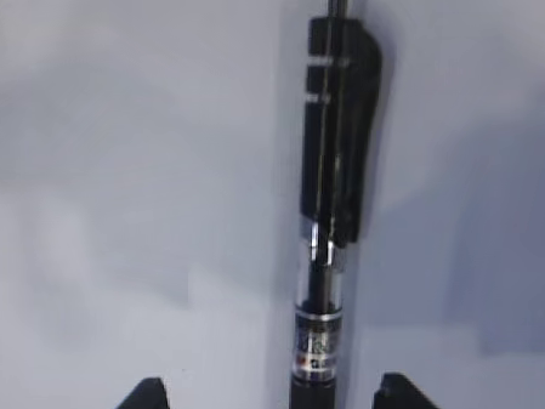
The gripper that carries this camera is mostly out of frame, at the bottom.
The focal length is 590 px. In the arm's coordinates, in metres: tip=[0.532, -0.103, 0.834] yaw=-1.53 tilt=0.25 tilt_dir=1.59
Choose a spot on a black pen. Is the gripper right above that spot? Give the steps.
Black pen: at (346, 60)
Spot straight below the gripper: (291, 330)
Offset right in the picture ≈ 0.008 m
Offset up in the picture ≈ 0.061 m
Picture right, in the arm's axes = (cos(yaw), sin(yaw)) = (cos(-1.53), sin(-1.53)) = (0.041, -0.999)
Picture up, in the arm's axes = (-sin(yaw), cos(yaw)) = (0.999, 0.041)
Move = offset right * picture right + offset up * picture up = 0.008 * (0.041, -0.999) + 0.061 * (0.999, 0.041) = (0.061, -0.005) m
Target = tip + move = (0.532, -0.103) + (0.061, -0.005) = (0.593, -0.108) m
Distance to move = sqrt(0.061^2 + (-0.005)^2) = 0.061 m
Lined up (within 0.02 m)? 0.061 >= 0.02, so no
